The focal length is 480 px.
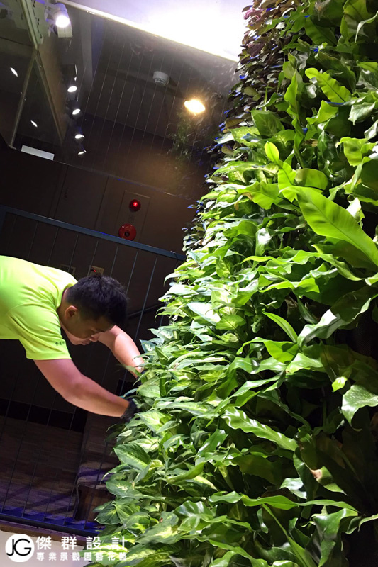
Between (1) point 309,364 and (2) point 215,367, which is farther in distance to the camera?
(2) point 215,367

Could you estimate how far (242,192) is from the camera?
0.87 meters

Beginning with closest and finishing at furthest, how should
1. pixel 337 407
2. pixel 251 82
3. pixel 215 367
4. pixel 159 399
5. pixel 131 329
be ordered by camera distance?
pixel 337 407, pixel 215 367, pixel 159 399, pixel 251 82, pixel 131 329

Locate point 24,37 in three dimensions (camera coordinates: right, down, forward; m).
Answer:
(-1.24, -1.85, 3.64)

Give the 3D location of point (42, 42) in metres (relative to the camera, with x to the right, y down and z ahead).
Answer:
(-1.11, -1.82, 3.65)

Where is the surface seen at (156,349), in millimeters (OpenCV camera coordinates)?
(-101, 204, 1504)

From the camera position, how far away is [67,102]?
378 centimetres

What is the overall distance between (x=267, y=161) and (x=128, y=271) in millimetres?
3207

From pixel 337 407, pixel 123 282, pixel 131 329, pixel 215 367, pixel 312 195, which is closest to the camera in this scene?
pixel 312 195

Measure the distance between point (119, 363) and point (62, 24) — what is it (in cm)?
261

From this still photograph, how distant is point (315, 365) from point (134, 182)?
3.49 metres

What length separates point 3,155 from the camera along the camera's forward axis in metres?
3.76

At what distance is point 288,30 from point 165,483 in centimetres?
119

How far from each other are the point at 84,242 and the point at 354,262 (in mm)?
3579

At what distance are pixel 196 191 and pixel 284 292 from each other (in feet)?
10.8

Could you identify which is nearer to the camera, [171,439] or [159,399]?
[171,439]

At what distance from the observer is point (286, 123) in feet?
4.21

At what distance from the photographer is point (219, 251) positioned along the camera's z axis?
1076 mm

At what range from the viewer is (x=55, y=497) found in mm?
2781

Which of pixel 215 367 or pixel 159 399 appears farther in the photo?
pixel 159 399

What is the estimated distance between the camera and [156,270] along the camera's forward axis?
174 inches

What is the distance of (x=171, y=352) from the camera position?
54.8 inches

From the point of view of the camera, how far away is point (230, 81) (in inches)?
156
